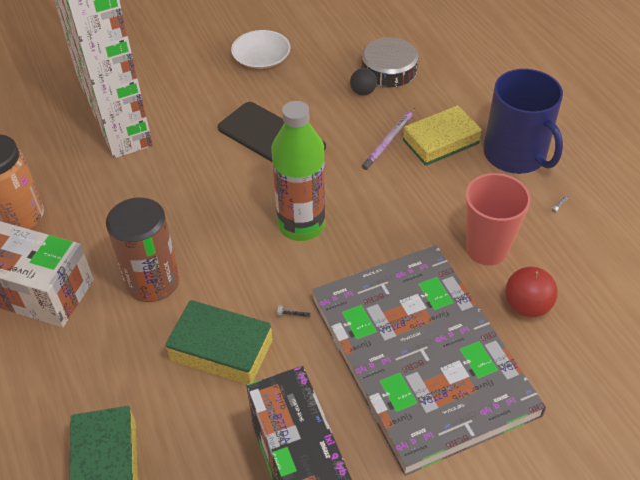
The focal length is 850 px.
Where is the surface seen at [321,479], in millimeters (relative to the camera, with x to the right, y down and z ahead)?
(1, 221, 782)

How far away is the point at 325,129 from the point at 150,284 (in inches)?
14.46

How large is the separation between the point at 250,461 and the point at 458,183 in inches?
18.70

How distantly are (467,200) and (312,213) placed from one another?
19.1 cm

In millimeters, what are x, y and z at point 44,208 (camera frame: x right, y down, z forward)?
(-364, -42, 1125)

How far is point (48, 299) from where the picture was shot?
3.153 ft

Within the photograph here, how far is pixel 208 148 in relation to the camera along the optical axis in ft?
3.914

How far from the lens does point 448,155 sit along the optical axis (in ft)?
3.845

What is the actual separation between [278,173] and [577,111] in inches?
19.40

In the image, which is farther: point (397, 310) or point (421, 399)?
point (397, 310)

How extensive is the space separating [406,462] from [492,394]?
0.124 meters

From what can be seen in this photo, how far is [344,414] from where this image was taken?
92.4cm

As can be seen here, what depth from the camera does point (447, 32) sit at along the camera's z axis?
4.442 feet

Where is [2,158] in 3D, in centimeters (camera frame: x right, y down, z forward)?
(-37.9, -9.7, 101.5)

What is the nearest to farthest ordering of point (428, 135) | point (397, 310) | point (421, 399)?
point (421, 399) < point (397, 310) < point (428, 135)

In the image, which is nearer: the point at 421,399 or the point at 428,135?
the point at 421,399

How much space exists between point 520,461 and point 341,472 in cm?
21.5

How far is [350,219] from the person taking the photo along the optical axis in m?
1.104

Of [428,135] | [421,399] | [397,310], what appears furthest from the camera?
[428,135]

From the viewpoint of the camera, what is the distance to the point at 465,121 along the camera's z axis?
1.179 m

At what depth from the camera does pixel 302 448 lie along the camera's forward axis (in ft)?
2.630

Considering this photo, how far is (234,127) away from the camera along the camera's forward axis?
1.208 meters
